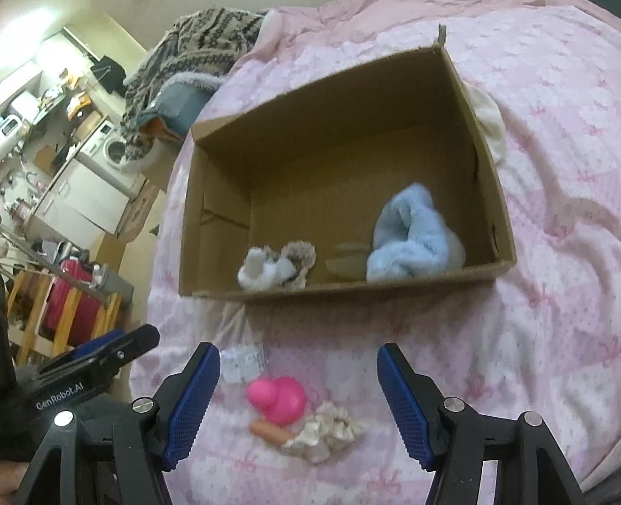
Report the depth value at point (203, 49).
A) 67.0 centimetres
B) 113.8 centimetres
A
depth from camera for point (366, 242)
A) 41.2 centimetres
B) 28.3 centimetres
B
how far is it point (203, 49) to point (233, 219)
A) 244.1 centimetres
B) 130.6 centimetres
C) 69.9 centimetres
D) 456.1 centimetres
C
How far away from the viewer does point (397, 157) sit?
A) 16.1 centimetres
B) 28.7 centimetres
B
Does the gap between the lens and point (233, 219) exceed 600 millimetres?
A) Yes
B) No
B
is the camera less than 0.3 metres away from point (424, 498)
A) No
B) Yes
B
